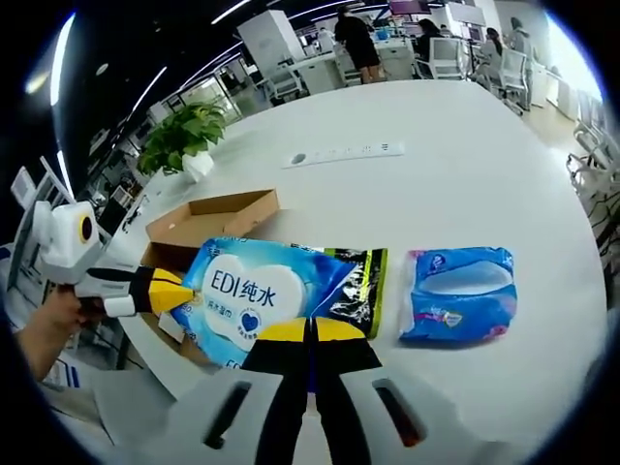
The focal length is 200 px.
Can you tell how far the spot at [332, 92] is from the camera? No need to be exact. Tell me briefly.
Estimated at 79 cm.
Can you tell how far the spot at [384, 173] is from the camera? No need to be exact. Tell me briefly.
Estimated at 35 cm.
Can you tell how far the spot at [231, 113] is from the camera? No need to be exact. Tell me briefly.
Estimated at 444 cm.
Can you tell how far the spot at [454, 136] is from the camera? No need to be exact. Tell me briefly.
Estimated at 34 cm.
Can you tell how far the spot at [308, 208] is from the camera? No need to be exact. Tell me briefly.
Estimated at 37 cm.
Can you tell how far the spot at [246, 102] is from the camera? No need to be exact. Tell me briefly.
Estimated at 436 cm.
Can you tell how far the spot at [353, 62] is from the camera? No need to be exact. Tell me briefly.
Estimated at 195 cm.
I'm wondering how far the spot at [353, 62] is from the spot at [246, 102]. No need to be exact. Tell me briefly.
Just about 346 cm.
